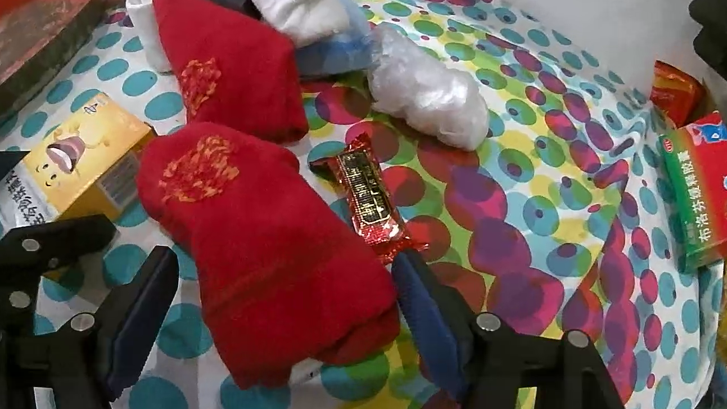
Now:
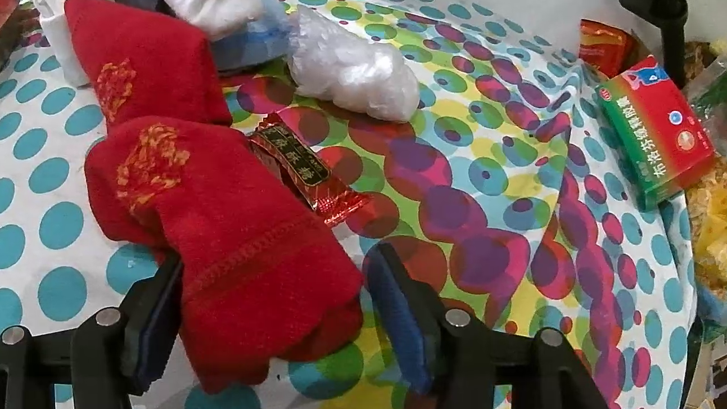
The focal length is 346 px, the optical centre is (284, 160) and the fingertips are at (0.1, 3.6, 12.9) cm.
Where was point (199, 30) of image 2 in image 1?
[286, 37]
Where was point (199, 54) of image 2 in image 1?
[283, 65]
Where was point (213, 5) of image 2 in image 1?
[301, 15]
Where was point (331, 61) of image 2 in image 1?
[409, 84]
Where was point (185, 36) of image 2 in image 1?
[271, 44]
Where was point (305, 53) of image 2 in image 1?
[385, 71]
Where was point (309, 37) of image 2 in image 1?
[390, 58]
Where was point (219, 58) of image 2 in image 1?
[301, 64]
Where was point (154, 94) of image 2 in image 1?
[237, 96]
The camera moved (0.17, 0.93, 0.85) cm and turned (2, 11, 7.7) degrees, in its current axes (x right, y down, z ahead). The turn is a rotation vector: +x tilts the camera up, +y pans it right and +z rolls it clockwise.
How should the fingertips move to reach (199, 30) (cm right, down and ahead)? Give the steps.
In image 1: (286, 37)
Lens distortion: too large to triangulate
Depth ≈ 14.1 cm
Right of the camera ≈ -3.7 cm
Down from the camera ≈ -5.7 cm
Offset = (right, down, depth) - fingertips = (-3.7, -5.7, 14.1) - (0.1, 3.6, 12.9) = (-3.8, -9.3, 1.2) cm
Between the fingers? no
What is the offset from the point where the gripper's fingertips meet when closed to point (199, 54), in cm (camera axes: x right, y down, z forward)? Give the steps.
In image 1: (283, 65)
Lens distortion: too large to triangulate
Depth ≈ 13.6 cm
Right of the camera ≈ -3.6 cm
Down from the camera ≈ -4.4 cm
Offset = (right, down, depth) - fingertips = (-3.6, -4.4, 13.6) - (0.1, 3.6, 12.9) = (-3.7, -8.0, 0.7) cm
Between the fingers? no
